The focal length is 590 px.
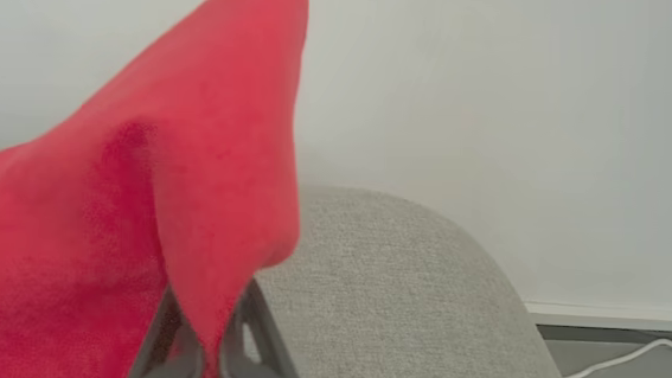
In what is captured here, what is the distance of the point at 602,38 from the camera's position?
1.511ft

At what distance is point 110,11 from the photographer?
1.192ft

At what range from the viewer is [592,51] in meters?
0.467

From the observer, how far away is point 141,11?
1.206 ft

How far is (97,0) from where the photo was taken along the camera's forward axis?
35.6 centimetres

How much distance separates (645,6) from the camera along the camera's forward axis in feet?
1.458

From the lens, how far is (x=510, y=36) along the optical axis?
1.480 feet

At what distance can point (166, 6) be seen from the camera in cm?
36.9

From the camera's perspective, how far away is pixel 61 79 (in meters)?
0.391
